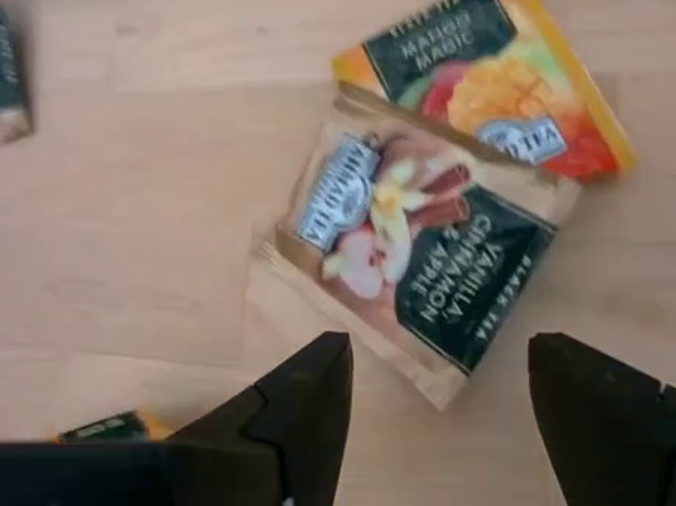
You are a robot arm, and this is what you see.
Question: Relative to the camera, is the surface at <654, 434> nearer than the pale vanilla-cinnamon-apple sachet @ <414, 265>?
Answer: yep

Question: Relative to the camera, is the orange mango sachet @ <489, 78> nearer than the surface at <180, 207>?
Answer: yep

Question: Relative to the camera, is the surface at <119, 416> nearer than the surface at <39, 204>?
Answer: yep

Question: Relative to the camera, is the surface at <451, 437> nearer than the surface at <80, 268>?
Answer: yep

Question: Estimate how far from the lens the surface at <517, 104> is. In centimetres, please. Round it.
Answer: 13 cm

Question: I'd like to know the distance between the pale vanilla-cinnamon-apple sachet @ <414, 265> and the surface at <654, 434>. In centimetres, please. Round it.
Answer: 7 cm

